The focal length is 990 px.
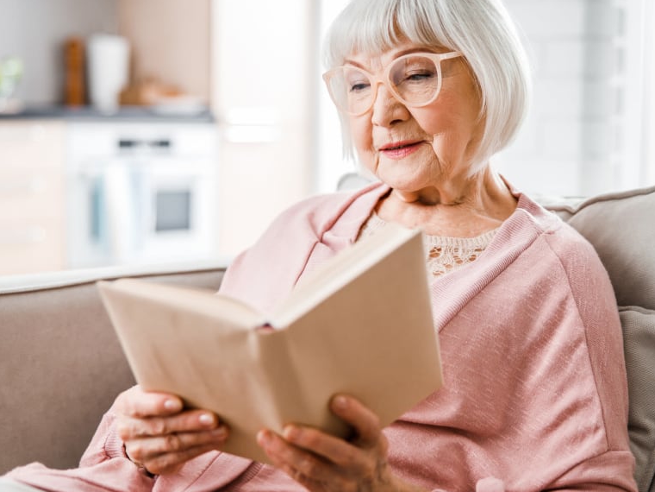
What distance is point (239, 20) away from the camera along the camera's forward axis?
4458 millimetres

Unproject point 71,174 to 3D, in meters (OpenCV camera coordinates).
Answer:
(-1.03, -0.29, 4.04)

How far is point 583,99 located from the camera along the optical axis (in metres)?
3.49

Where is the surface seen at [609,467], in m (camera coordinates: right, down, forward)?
(0.33, 0.26, 1.15)

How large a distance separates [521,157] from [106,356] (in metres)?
2.38

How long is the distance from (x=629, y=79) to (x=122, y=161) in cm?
208

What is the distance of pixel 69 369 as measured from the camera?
1.48 metres

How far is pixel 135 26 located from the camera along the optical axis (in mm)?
4804

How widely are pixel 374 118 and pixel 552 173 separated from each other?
7.37 ft

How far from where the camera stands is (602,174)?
349cm

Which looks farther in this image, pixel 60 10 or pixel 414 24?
pixel 60 10

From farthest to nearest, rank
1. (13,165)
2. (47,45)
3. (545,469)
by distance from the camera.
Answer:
(47,45) > (13,165) > (545,469)

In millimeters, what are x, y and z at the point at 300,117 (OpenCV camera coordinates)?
(-127, -599, 4685)

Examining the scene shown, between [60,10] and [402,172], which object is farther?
[60,10]

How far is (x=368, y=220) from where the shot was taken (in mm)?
1506

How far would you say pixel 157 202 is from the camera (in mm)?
4289

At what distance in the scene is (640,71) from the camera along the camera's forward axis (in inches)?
125

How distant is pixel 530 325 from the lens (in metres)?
1.25

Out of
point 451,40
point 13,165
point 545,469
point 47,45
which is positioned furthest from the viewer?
point 47,45

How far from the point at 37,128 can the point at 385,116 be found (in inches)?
110

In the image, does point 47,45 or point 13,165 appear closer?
point 13,165

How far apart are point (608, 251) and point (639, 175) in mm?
1812

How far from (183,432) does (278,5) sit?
149 inches
